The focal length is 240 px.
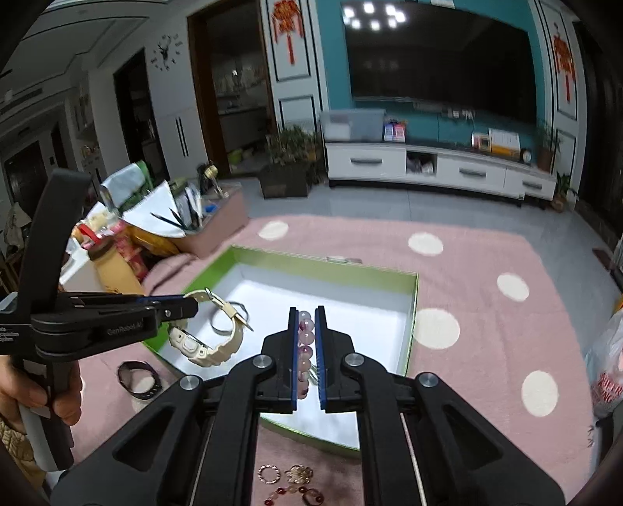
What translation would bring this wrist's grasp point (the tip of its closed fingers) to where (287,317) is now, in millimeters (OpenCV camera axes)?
(-31, 53, 197)

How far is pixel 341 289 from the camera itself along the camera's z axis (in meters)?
0.321

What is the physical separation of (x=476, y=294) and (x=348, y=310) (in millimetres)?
210

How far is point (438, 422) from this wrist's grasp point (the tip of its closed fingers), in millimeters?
92

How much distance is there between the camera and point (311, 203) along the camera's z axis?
5.605ft

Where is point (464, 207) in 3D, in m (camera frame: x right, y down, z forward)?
(1.131, -0.326, 1.448)

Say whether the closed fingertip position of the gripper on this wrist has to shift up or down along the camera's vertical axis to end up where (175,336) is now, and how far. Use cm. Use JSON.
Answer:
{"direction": "down", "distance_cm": 2.7}

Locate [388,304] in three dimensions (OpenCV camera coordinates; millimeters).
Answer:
(107, 70, 306)

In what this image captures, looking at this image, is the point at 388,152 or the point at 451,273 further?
the point at 388,152

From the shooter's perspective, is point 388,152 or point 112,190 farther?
point 388,152

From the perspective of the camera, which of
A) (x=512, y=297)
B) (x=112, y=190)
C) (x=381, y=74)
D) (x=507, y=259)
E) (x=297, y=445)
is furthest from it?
(x=381, y=74)

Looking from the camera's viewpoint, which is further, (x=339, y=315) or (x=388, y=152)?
(x=388, y=152)

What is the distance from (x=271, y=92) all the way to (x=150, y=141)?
8.899ft

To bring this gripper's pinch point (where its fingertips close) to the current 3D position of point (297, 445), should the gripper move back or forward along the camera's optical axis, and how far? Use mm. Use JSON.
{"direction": "forward", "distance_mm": 53}

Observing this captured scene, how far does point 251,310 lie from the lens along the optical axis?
0.343 meters

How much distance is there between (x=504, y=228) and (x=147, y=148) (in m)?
4.681

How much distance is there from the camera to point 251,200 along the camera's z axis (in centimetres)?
192.0

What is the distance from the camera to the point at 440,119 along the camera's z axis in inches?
59.82

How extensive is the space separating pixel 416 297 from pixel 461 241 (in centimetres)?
28.5

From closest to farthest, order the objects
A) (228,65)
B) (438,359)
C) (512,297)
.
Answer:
(438,359) → (512,297) → (228,65)

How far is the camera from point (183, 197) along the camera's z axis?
472mm

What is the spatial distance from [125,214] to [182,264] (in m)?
0.239

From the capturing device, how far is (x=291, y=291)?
0.365 m

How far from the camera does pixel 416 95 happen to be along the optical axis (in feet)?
4.716

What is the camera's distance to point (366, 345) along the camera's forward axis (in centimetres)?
27.4

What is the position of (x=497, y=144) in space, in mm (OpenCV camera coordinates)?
(1591, -911, 1394)

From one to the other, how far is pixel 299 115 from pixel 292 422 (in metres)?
2.159
